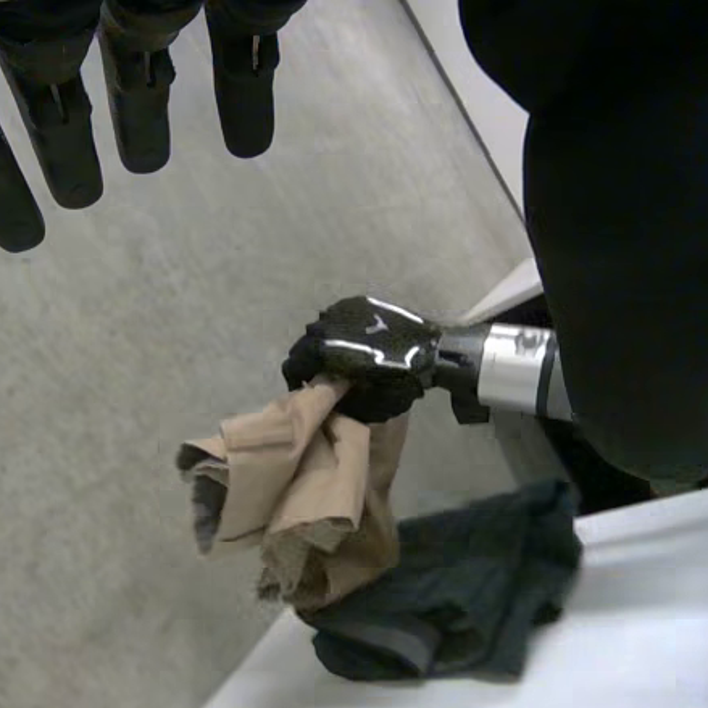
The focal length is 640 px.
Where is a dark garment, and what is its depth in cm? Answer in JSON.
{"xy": [483, 573], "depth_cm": 52.8}
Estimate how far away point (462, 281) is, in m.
1.850
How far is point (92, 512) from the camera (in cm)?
75.6
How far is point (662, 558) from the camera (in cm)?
54.5
